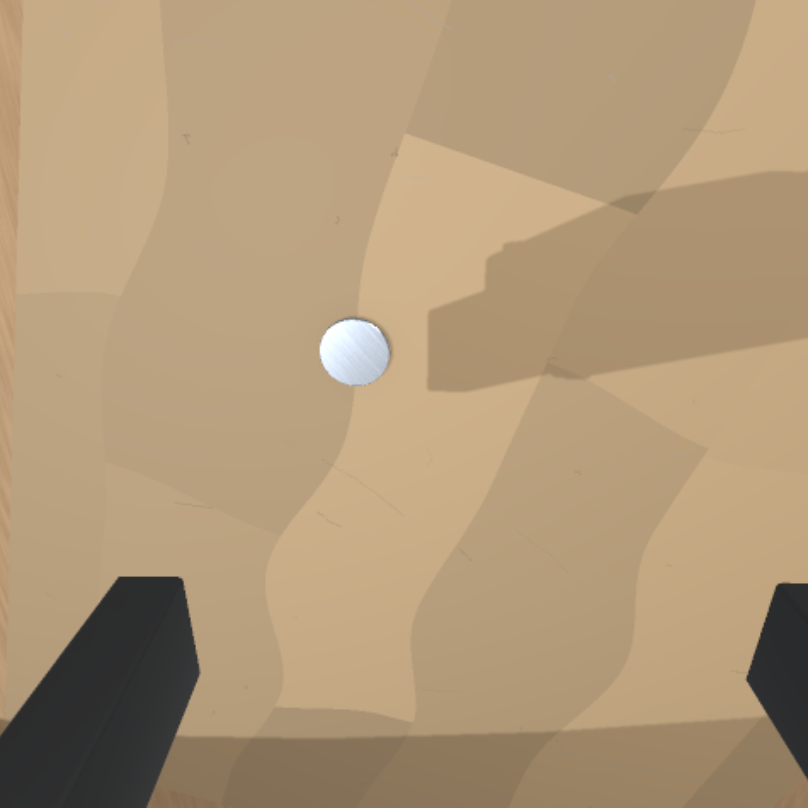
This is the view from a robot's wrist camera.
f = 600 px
Prompt: Left of the end effector or right of it, where's the point at <682, 747>?
Response: right

Prompt: What lateral and vertical jog brings the TCP onto the line toward the coin?
Response: left: 2.5 centimeters, up: 1.6 centimeters

Prompt: Relative to the hand, does the point at <31, 41> fall on the left or right?
Response: left

Prompt: Tell me the sideways offset of the point at <611, 41> relative to the end effector.
Response: right: 3.3 centimeters

Prompt: Report the distance the coin lies ahead of the fingertips along the gripper's heading.
Response: 8.6 centimeters

